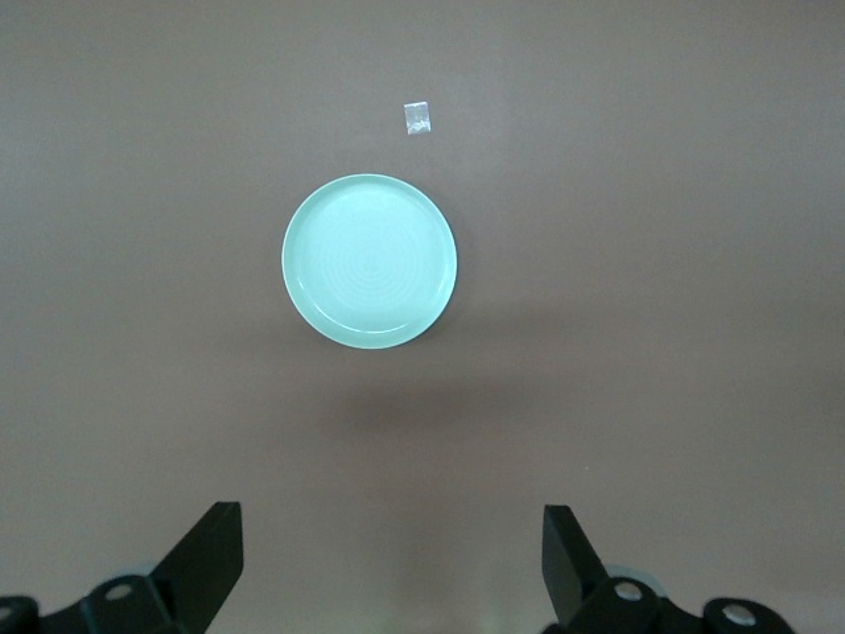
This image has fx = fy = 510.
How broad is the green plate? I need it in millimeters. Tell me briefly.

184 millimeters or so.

